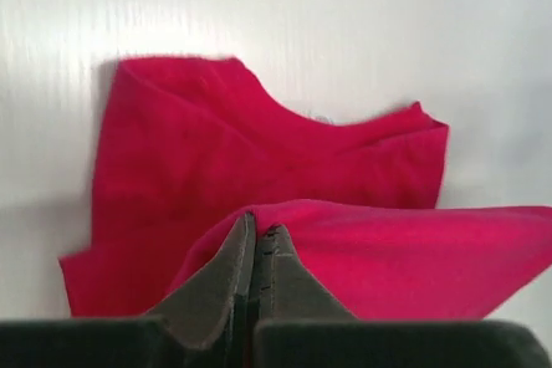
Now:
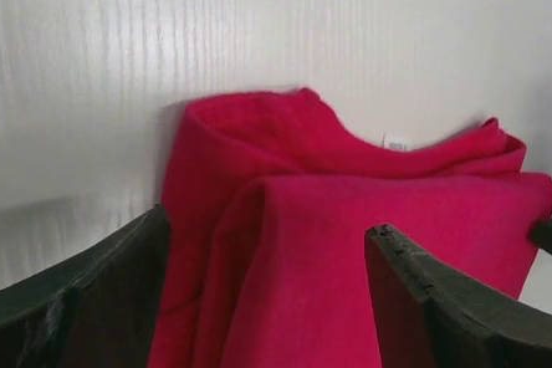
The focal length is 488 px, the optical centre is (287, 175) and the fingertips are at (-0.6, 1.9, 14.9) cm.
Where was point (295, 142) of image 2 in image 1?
[221, 101]
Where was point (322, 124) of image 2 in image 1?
[246, 89]
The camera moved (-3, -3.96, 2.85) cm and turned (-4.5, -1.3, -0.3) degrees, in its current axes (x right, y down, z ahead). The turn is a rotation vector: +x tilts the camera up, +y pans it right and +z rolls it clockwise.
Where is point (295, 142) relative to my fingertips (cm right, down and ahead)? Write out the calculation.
In image 1: (221, 101)
Lens distortion: small
Without the rotation = (221, 101) rotated by (4.5, 1.3, 0.3) degrees = (232, 61)
Shift in y = 61 - 142 = -81 px
Pixels from centre = 61 - 175 = -114 px
Depth = (focal length * move down - pixels from centre * move ahead) / shift = (488 * (-3.96) - (-114) * 2.85) / (-81) = (-1932.48 - (-324.9)) / (-81) = -1607.58 / (-81) = 19.8 cm
Right of the camera = (x - centre x) * depth / focal length = (295 - 287) * 19.8 / 488 = 0.3 cm
Down from the camera = (y - centre y) * depth / focal length = (142 - 175) * 19.8 / 488 = -1.3 cm
From the fingertips = (right, down, depth) - fingertips = (0.3, -1.3, 19.8) - (-0.6, 1.9, 14.9) = (0.9, -3.2, 4.9) cm
Would closing now pinch that exact spot? no
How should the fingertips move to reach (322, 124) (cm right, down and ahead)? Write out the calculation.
In image 1: (246, 89)
Lens distortion: small
Without the rotation = (246, 89) rotated by (4.5, 1.3, 0.3) degrees = (257, 49)
Shift in y = 49 - 124 = -75 px
Pixels from centre = 49 - 175 = -126 px
Depth = (focal length * move down - pixels from centre * move ahead) / shift = (488 * (-3.96) - (-126) * 2.85) / (-75) = (-1932.48 - (-359.1)) / (-75) = -1573.38 / (-75) = 21.0 cm
Right of the camera = (x - centre x) * depth / focal length = (322 - 287) * 21.0 / 488 = 1.5 cm
Down from the camera = (y - centre y) * depth / focal length = (124 - 175) * 21.0 / 488 = -2.2 cm
From the fingertips = (right, down, depth) - fingertips = (1.5, -2.2, 21.0) - (-0.6, 1.9, 14.9) = (2.1, -4.1, 6.1) cm
Would closing now pinch that exact spot? no
